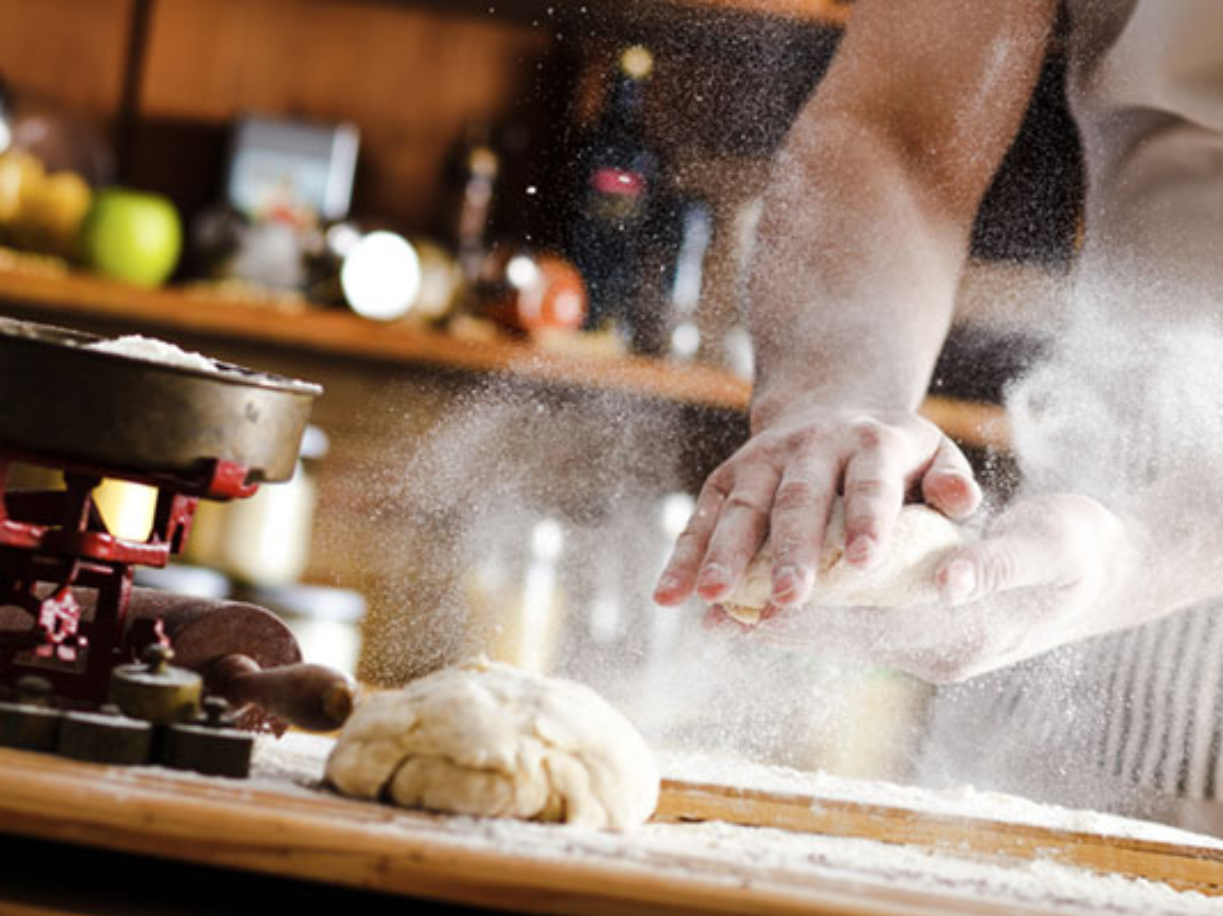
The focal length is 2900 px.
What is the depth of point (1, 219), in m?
2.696
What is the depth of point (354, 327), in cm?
266.6
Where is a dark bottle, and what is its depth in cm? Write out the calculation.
Pixel: (618, 198)
Edges: (609, 327), (629, 47)
Size in the image = √((629 − 609)² + (327 − 47)²) = 281 px
Physical size ≈ 27.1 cm
Distance = focal length × physical size ÷ size in the image = 2900 × 27.1 ÷ 281 = 279.7 cm
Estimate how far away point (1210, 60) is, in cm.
210.4
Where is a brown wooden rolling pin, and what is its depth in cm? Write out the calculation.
Pixel: (248, 662)
Edges: (134, 591), (345, 722)
Size in the image = √((345 − 134)² + (722 − 591)²) = 248 px
Physical size ≈ 13.9 cm
Distance = focal length × physical size ÷ size in the image = 2900 × 13.9 ÷ 248 = 162.5 cm
